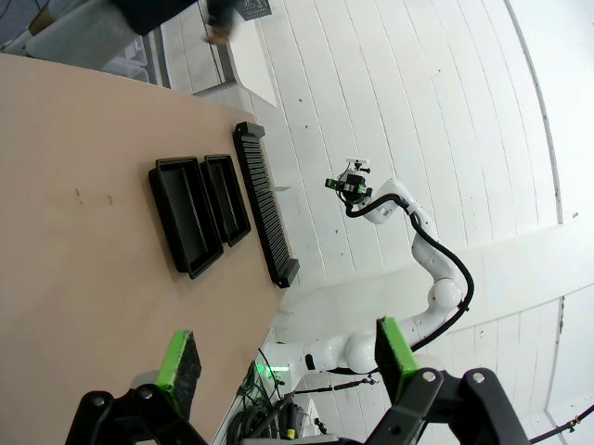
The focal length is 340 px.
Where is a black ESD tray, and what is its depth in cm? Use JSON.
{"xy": [178, 187], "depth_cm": 54.9}
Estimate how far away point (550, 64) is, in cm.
164.1
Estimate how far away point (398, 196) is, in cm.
105.9
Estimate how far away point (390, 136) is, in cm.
196.3
